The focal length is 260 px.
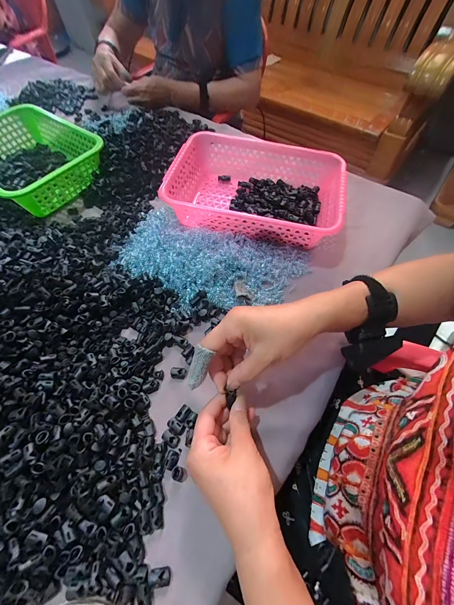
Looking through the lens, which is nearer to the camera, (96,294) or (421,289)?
(421,289)

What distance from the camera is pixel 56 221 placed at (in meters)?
0.529

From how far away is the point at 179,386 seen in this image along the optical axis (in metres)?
0.363

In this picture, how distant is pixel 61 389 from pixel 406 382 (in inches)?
17.99

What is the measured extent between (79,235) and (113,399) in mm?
325

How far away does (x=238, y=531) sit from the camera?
21.4 cm

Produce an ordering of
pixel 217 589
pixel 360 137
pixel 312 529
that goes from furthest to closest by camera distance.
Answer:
1. pixel 360 137
2. pixel 312 529
3. pixel 217 589

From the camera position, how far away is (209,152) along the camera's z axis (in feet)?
1.823

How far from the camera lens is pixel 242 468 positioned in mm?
235

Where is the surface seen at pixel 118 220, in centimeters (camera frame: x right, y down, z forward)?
(-21.1, -15.9, 50.9)

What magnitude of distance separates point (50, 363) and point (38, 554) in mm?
195

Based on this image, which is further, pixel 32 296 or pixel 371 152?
pixel 371 152

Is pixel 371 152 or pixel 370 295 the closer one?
pixel 370 295

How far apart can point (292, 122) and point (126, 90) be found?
87.5 cm

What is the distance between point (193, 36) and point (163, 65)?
13.3 cm

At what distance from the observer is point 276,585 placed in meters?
0.200

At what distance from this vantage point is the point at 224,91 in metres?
0.825

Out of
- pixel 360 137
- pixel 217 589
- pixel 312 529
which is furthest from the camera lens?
pixel 360 137

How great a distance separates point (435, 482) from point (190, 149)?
59.9 centimetres

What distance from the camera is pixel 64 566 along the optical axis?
255 mm

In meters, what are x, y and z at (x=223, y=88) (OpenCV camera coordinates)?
(-0.010, -0.665, 0.817)

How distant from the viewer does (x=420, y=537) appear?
179mm

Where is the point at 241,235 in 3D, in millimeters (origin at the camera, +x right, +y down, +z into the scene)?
(27, -124, 483)
